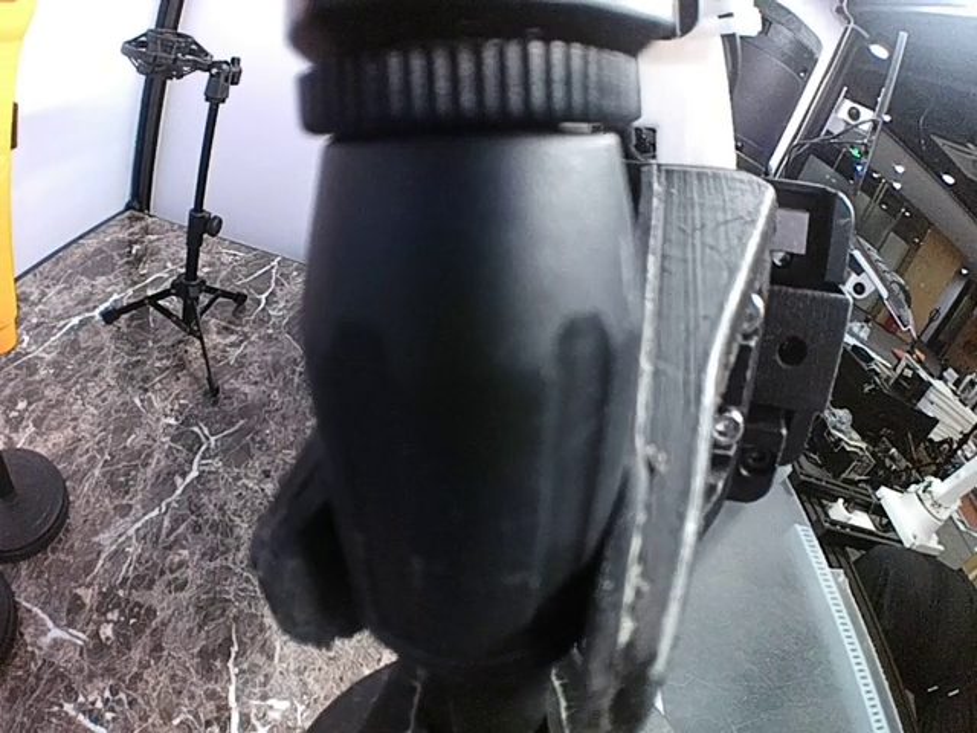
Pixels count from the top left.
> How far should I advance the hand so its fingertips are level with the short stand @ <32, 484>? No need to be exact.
0.18 m forward.
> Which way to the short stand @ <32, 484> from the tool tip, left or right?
Should be left.
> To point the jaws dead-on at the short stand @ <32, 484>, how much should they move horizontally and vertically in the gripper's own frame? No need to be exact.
The gripper should go 0.37 m left and 0.13 m down.
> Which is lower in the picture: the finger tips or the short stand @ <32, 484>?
In the picture, the finger tips appear lower than the short stand @ <32, 484>.
